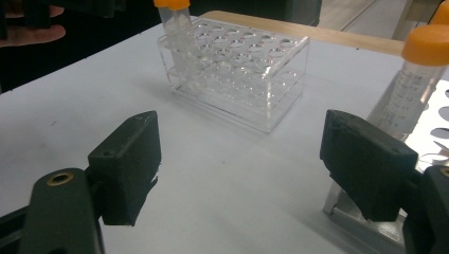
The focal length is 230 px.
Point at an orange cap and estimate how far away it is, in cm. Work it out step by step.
Position in the image: (426, 46)
Opposite edges: (425, 25), (425, 65)
Size in pixels = 65 - 25 = 40 px
True size ≈ 1.9 cm
Distance = focal length × true size / size in pixels = 230 × 1.9 / 40 = 10.9 cm
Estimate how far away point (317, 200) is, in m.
0.185
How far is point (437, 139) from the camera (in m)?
0.212
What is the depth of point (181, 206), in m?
0.193
